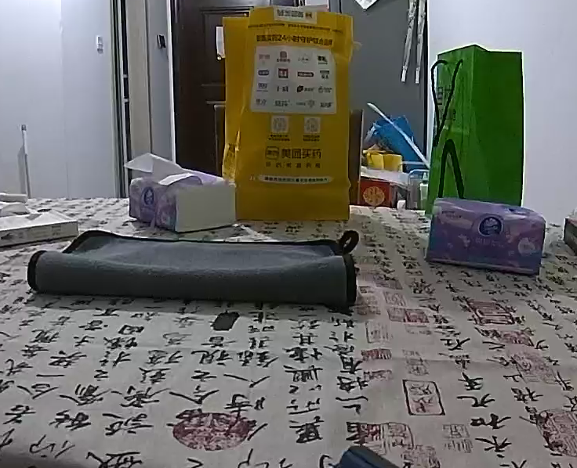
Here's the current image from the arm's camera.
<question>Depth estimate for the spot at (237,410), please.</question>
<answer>1 ft</answer>
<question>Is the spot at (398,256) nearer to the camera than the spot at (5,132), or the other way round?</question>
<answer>the spot at (398,256)</answer>
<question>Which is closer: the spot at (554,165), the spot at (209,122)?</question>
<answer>the spot at (554,165)</answer>
